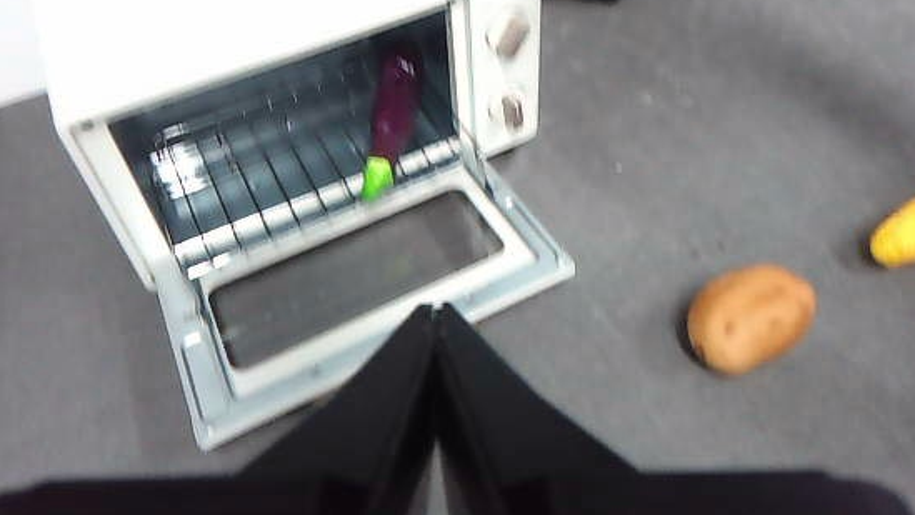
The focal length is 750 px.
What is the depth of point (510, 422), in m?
0.088
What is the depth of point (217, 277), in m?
0.591
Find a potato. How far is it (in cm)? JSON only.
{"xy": [752, 312], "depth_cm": 51.6}
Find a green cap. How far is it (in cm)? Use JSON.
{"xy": [379, 167], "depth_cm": 57.4}
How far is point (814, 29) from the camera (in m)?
0.817
